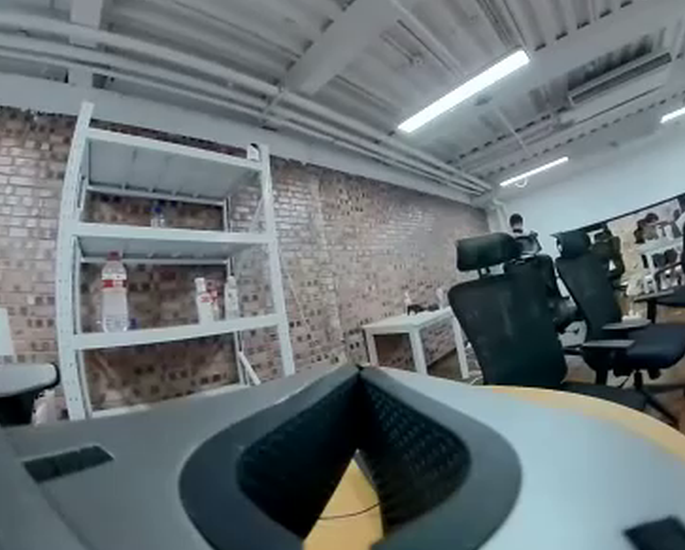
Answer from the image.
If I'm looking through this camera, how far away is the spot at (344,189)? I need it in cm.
Somewhere near 277.4 centimeters.
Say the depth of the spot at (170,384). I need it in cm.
155.8 centimeters, roughly.
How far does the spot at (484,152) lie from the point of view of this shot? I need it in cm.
It's roughly 366.5 centimeters from the lens.
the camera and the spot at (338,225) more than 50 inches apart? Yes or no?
Yes
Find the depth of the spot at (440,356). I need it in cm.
I'd estimate 329.5 centimeters.
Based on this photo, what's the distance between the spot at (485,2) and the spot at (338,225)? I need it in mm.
roughly 2269 millimeters
